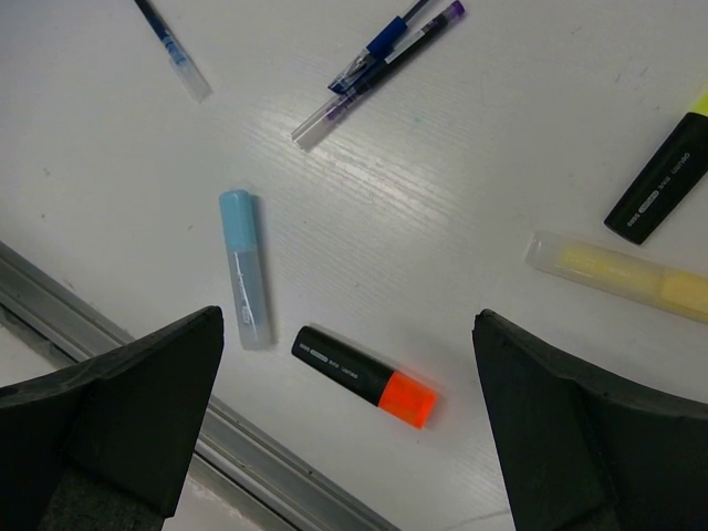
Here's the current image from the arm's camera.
(1) Find which of the black orange-capped highlighter located at (364, 377) and the spot at pixel (103, 446) lies farther from the camera.
a: the spot at pixel (103, 446)
b: the black orange-capped highlighter located at (364, 377)
Solution: b: the black orange-capped highlighter located at (364, 377)
(2) What distance separates the spot at pixel (653, 356) from the camera?
a: 24.0 inches
b: 15.5 inches
c: 37.3 inches
d: 10.0 inches
Solution: d: 10.0 inches
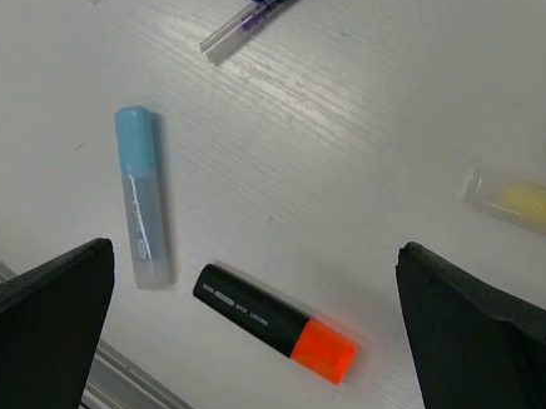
(3) Find which of the pale blue bar located at (142, 196) and the spot at pixel (476, 29) lies farther from the camera.
a: the spot at pixel (476, 29)
b: the pale blue bar located at (142, 196)
Solution: b: the pale blue bar located at (142, 196)
(4) What distance separates the orange-capped black highlighter located at (274, 324) from the camera?
a: 23.9 inches
b: 102.7 inches
c: 11.6 inches
d: 49.6 inches
Solution: c: 11.6 inches
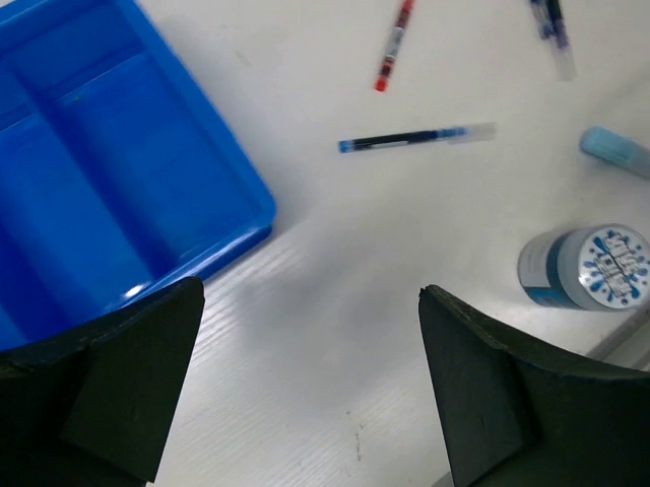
(5) What distance separates the purple pen located at (559, 32) from the camera?
a: 7.5 inches
b: 14.5 inches
Solution: b: 14.5 inches
